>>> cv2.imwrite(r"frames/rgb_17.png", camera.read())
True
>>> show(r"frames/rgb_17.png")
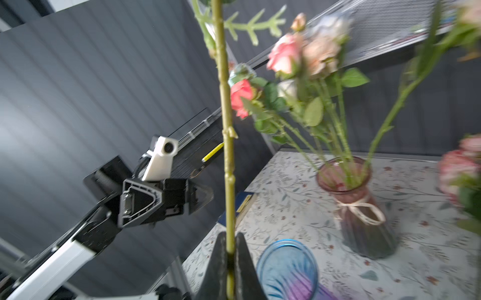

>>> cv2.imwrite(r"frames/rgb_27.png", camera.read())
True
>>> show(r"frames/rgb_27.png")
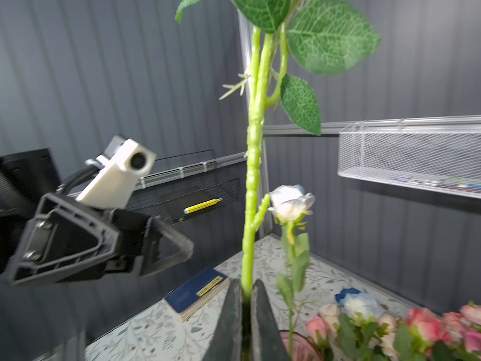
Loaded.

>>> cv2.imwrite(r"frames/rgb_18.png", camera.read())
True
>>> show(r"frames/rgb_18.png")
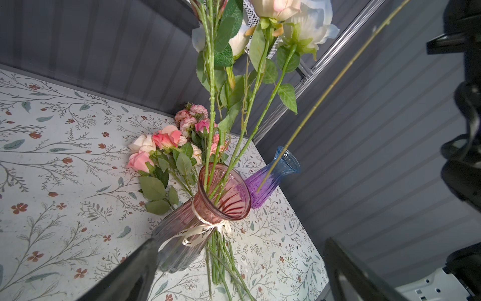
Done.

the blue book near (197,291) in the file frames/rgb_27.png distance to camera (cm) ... 68.7
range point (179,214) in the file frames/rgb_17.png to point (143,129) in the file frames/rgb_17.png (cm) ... 46.8
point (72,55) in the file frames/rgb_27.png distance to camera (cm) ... 51.4
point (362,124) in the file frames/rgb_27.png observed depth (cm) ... 53.7
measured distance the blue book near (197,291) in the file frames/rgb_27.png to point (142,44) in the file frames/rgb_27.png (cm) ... 73.7
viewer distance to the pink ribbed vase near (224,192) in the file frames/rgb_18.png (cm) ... 30.8
